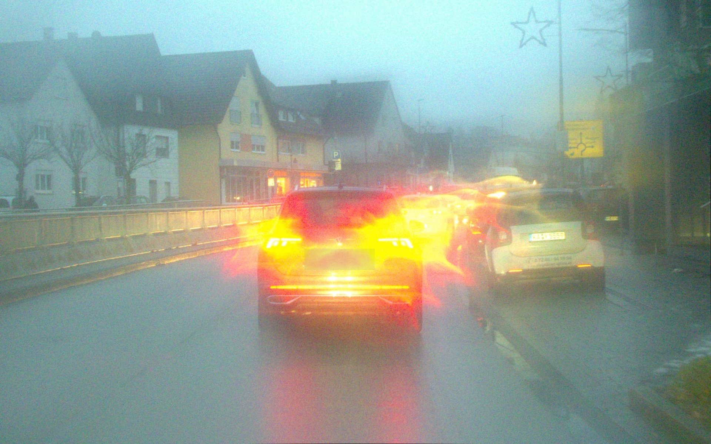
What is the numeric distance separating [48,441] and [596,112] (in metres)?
43.4

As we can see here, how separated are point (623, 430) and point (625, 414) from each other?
643mm

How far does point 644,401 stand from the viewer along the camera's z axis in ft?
28.2

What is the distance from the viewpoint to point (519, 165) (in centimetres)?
4989

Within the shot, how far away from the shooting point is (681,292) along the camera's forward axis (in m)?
17.3

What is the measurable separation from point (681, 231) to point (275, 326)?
12.7 metres

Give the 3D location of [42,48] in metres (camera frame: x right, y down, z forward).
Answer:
(-17.77, -9.60, 72.64)

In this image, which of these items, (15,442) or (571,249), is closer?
(15,442)

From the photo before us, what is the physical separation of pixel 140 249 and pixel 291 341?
630 inches

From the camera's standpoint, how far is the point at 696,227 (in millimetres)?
23567

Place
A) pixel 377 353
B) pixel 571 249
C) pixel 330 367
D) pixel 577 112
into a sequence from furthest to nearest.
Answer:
pixel 577 112, pixel 571 249, pixel 377 353, pixel 330 367

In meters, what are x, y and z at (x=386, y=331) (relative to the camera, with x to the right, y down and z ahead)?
(0.34, 1.16, 12.99)

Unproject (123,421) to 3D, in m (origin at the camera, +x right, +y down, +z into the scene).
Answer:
(-1.53, 1.35, 8.46)

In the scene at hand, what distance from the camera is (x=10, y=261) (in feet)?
66.0

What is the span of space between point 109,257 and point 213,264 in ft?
45.2

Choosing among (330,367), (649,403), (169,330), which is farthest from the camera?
(169,330)

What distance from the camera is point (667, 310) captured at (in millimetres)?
15763

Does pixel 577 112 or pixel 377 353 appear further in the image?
pixel 577 112

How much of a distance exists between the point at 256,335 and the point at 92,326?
2727 millimetres

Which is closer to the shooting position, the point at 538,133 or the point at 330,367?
the point at 330,367

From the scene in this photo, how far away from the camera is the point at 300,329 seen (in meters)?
12.9

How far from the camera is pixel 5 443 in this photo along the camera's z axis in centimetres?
775

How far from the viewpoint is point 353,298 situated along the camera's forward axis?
42.4 ft
